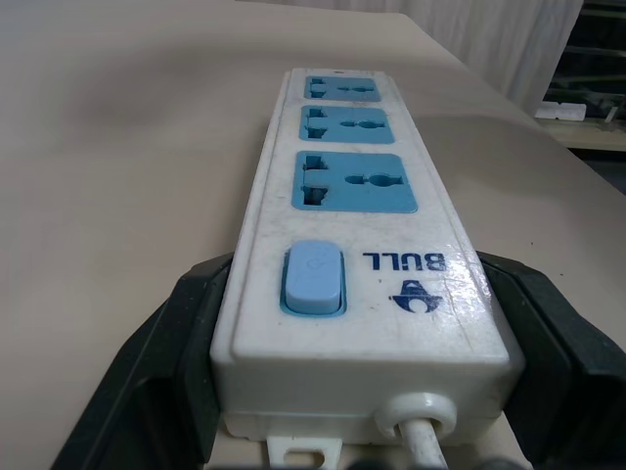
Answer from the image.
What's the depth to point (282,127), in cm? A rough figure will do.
Looks like 14 centimeters.
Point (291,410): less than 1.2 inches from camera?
nope
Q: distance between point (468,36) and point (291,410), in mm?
Best guess: 1144 millimeters.
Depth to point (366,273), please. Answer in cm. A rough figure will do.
I'd say 8 centimeters.
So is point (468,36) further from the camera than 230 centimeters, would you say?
nope
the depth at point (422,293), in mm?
Depth: 78 millimeters.
